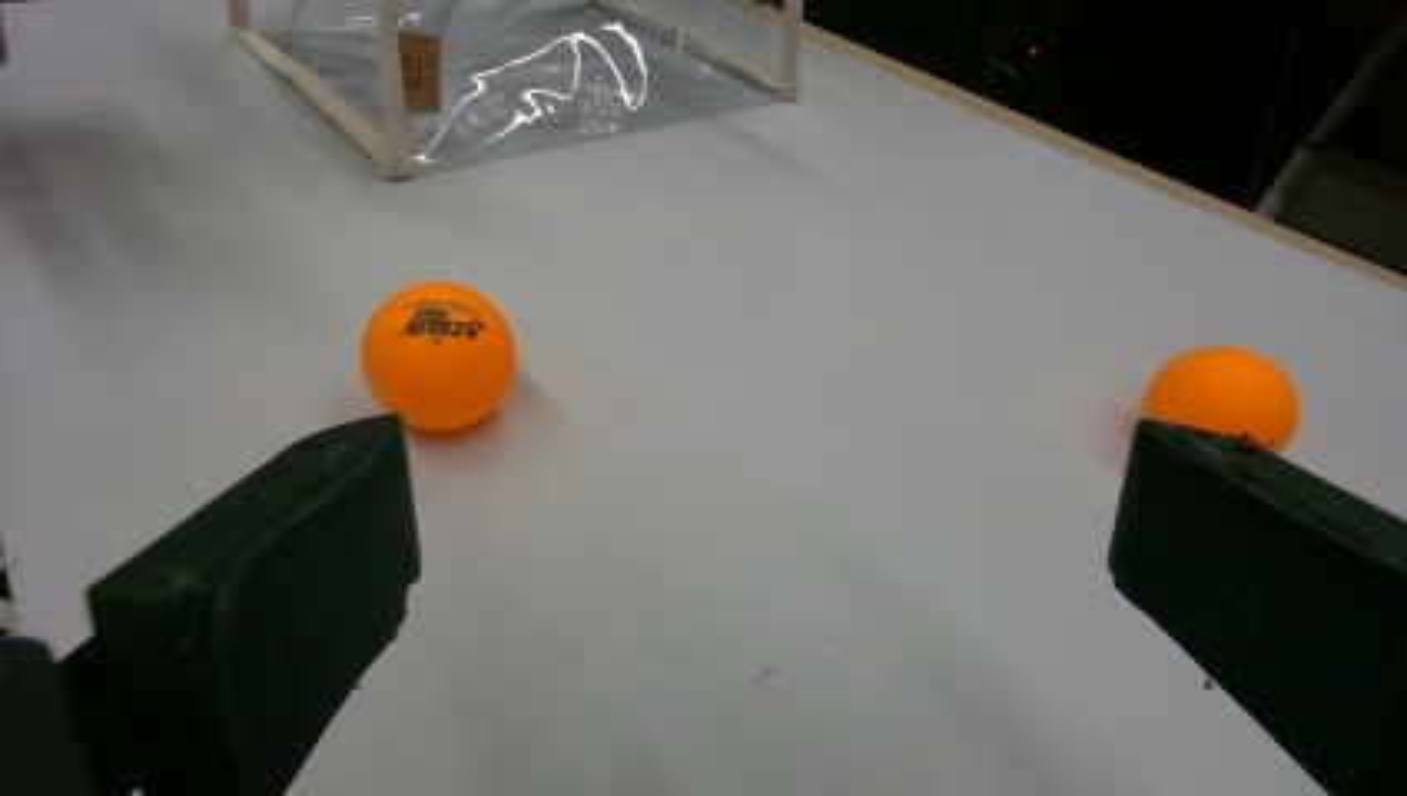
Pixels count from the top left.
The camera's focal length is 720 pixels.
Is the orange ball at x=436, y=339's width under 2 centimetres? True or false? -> false
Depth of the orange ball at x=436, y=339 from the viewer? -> 7.0 inches
